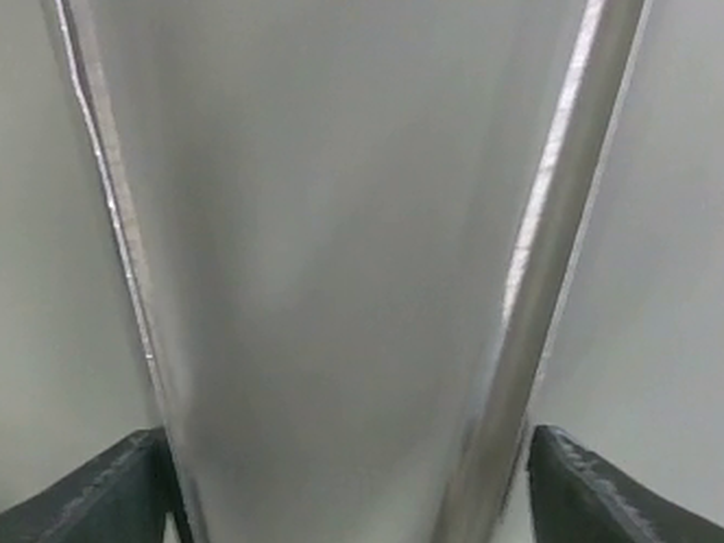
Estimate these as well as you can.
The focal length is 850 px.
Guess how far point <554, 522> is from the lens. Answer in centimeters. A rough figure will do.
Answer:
13 centimeters.
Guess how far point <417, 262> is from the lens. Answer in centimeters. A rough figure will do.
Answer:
15 centimeters.
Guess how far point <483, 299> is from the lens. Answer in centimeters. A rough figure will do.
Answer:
15 centimeters.
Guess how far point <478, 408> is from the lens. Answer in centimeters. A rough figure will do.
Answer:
16 centimeters.
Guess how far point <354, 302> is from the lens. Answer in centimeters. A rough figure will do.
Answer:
15 centimeters.
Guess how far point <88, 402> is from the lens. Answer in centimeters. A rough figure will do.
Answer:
15 centimeters.
